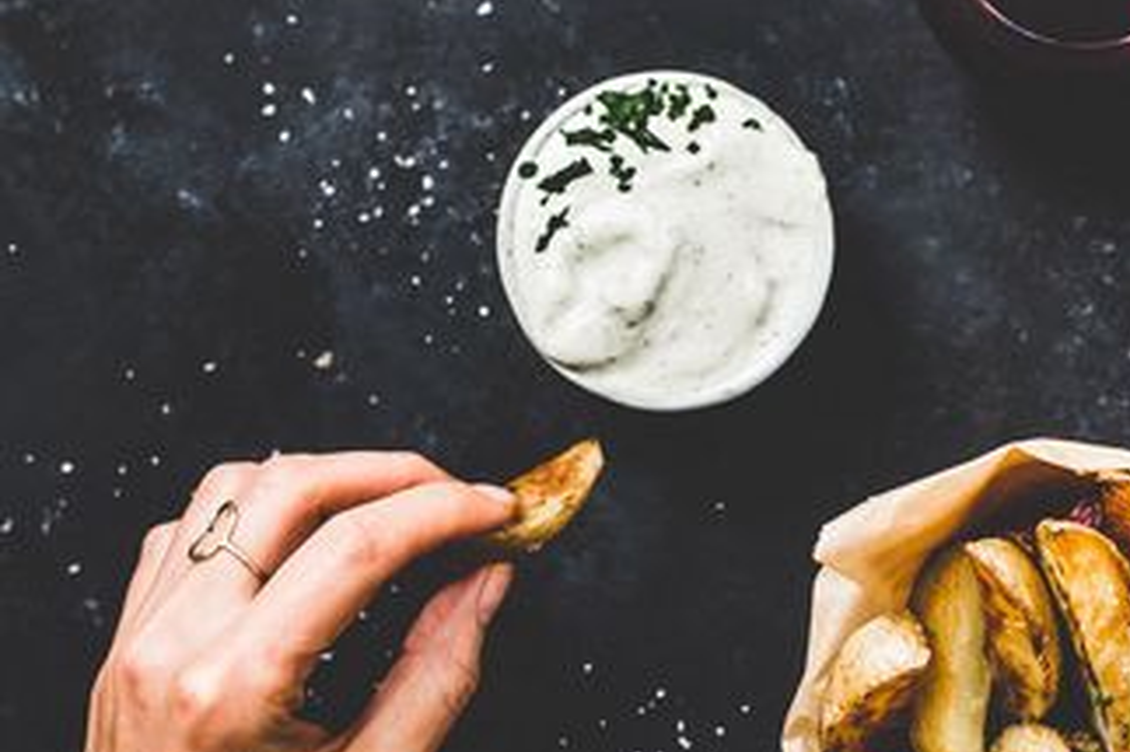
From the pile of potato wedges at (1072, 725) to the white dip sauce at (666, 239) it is 166 mm.
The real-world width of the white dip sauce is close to 89 mm.
